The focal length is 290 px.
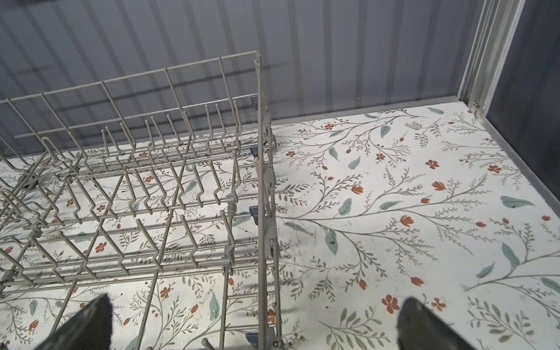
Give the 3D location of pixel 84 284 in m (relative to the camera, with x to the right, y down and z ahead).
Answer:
(-0.266, 0.139, 0.385)

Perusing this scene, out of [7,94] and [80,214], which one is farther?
[7,94]

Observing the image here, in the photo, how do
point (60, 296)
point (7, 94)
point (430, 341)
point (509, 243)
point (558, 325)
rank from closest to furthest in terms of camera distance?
point (430, 341) < point (558, 325) < point (509, 243) < point (60, 296) < point (7, 94)

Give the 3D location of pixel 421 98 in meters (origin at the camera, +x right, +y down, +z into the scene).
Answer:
(0.274, -0.143, 0.580)

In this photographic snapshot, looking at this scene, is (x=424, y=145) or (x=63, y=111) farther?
(x=63, y=111)

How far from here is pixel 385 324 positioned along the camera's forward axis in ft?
1.04

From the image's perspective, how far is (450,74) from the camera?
54.6 cm

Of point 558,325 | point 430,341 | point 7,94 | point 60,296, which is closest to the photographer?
point 430,341

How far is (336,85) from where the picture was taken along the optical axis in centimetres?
55.6

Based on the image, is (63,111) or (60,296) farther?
(63,111)

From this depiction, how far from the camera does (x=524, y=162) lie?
0.48 metres

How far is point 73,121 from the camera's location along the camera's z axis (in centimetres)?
60.5

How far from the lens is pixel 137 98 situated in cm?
56.9

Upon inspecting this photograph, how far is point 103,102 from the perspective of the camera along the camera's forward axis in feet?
1.88

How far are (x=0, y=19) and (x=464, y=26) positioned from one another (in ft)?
2.63

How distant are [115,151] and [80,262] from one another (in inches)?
10.24

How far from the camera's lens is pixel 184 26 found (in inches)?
18.62

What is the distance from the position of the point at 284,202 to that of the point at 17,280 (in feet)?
1.33

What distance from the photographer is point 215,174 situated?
0.47 m

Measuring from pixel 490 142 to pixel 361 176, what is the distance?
0.20 metres

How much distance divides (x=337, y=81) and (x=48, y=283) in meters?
0.56

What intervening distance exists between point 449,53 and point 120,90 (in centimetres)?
62.5

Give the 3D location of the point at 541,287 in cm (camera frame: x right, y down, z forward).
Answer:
(26.1, 10.3, 32.5)
